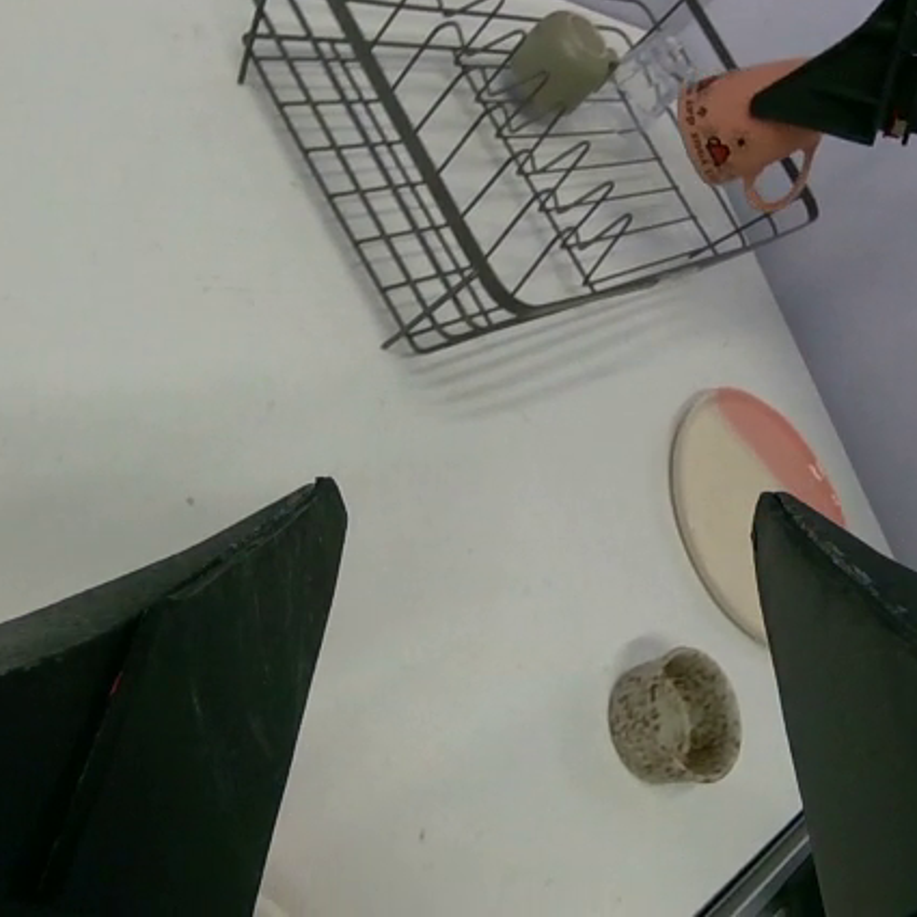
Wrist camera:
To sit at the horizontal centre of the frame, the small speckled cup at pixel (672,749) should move left.
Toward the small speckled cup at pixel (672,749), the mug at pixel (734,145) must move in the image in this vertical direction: down.
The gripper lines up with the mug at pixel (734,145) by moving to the right.
